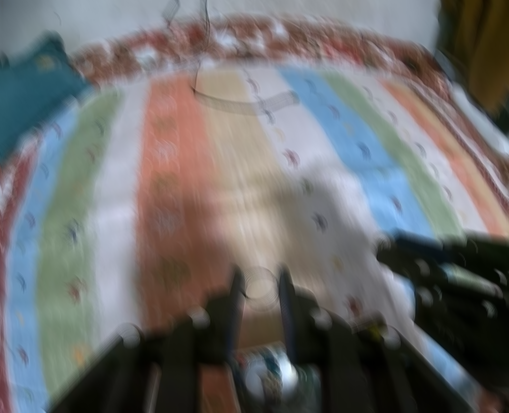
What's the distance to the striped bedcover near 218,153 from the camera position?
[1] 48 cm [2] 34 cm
2
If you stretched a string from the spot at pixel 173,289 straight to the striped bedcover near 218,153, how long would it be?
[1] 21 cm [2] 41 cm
1
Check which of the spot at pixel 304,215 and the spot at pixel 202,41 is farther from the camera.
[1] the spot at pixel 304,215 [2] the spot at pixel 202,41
2
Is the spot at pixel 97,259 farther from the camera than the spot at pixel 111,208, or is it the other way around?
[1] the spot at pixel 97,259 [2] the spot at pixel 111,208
2
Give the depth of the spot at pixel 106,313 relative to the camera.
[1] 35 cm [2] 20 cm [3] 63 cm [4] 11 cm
2
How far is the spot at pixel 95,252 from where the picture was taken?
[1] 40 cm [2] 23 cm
2
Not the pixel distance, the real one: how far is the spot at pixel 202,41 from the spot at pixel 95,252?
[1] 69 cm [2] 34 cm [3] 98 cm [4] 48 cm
1
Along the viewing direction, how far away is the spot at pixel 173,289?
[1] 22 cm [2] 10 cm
1
